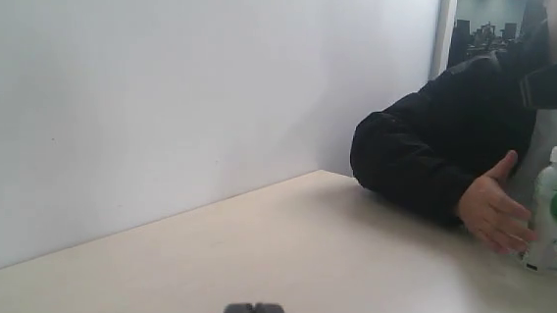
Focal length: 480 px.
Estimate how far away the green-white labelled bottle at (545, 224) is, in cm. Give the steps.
Real size ≈ 13.8 cm
Edges: (545, 167), (545, 272)
Size in the image = 272 - 167 = 105 px
Distance from the camera = focal length · real size / size in the image = 480 · 13.8 / 105 = 63.1 cm
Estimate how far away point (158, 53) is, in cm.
72.0
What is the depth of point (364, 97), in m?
1.150
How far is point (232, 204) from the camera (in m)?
0.889
